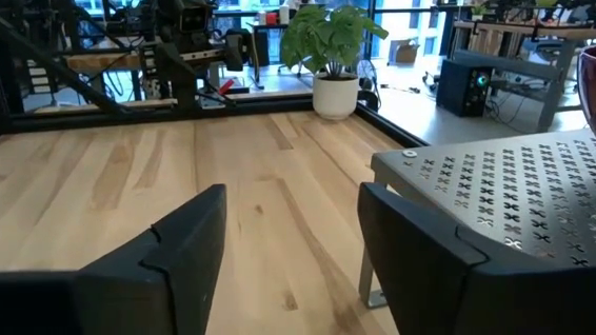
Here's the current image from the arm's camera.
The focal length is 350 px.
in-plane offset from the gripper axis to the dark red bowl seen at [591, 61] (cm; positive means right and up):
15.3, 3.3
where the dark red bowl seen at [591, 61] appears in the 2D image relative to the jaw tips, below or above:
above
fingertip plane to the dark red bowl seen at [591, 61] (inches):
3.2
